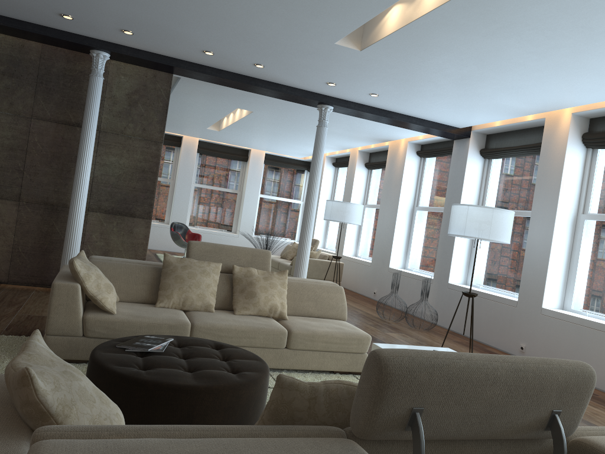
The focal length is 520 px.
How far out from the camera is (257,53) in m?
5.70

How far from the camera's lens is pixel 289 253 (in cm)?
1151

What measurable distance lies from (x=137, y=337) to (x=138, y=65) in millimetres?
4303

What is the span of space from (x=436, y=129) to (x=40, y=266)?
18.6 feet

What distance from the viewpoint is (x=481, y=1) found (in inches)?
147

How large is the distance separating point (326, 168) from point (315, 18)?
878cm

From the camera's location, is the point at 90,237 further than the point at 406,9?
Yes

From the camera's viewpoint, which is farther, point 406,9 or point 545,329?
point 545,329

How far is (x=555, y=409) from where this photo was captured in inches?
63.2

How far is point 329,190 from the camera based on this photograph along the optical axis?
13325mm

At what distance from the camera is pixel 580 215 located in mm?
6279

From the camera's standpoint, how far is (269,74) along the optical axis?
21.2ft

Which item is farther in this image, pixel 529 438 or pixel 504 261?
pixel 504 261

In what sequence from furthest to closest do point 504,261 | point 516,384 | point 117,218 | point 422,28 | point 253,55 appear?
point 504,261
point 117,218
point 253,55
point 422,28
point 516,384

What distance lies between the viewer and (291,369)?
4.38 meters

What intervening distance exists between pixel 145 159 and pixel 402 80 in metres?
3.34

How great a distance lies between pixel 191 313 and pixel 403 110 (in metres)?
4.43

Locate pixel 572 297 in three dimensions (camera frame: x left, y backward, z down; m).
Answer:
(-3.21, -6.22, 0.84)

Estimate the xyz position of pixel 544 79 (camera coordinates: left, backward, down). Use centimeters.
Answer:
(-238, -516, -145)

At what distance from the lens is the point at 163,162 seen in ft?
45.0

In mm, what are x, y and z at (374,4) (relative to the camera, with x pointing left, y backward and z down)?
(-554, -4042, -1716)

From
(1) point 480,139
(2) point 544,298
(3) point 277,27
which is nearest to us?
(3) point 277,27

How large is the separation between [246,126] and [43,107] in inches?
188
